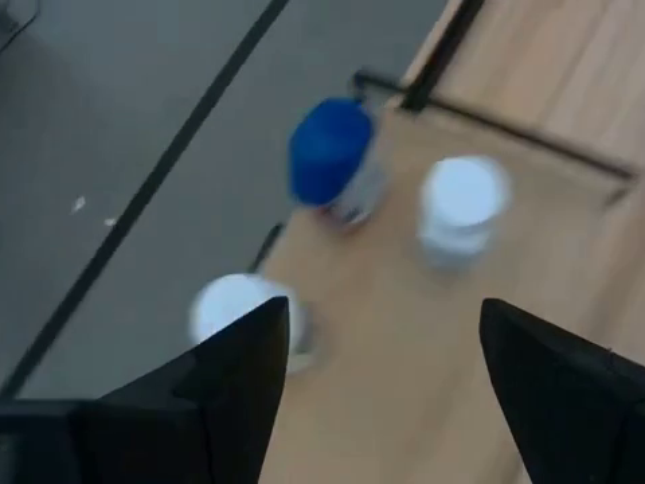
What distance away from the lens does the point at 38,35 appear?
77.04 inches

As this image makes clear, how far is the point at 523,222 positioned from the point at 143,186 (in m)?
1.532

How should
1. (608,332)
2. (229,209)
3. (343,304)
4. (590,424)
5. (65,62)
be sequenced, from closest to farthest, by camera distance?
1. (590,424)
2. (343,304)
3. (608,332)
4. (229,209)
5. (65,62)

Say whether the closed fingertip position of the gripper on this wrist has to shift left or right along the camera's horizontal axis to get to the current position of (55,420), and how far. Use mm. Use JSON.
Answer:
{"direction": "left", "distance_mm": 39}

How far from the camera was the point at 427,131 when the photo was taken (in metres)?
0.320

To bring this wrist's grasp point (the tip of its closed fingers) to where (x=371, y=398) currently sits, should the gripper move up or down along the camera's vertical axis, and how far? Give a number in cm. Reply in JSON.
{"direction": "down", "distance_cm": 8.0}

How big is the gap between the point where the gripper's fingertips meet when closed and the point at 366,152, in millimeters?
151

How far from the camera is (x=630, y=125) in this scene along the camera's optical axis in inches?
16.99

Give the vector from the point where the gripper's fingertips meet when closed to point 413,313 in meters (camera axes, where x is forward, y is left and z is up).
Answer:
(0.175, -0.042, -0.027)

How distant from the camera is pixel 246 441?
0.075m

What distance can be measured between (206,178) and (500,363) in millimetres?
1533

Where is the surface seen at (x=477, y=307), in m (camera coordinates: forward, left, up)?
(0.274, -0.100, -0.042)

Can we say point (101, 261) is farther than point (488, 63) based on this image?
Yes

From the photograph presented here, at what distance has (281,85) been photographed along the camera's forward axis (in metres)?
1.586

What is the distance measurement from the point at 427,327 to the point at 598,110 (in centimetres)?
34.4

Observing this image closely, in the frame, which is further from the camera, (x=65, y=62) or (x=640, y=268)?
(x=65, y=62)

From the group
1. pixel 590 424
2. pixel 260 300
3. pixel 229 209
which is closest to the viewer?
pixel 590 424

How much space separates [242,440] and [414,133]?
28.5 centimetres

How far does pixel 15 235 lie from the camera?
1.663 metres

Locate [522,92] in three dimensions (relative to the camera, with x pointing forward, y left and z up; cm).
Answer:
(47.3, -22.4, 16.9)

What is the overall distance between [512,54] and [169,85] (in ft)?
4.931

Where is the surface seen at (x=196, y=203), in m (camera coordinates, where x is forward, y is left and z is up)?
(1.519, 0.426, 0.131)

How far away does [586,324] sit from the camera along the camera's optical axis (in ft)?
1.265

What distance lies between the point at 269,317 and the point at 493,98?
47.3cm

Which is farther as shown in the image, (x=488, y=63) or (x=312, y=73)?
(x=312, y=73)

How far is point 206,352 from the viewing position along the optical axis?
0.075m

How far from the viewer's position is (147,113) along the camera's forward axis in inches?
66.55
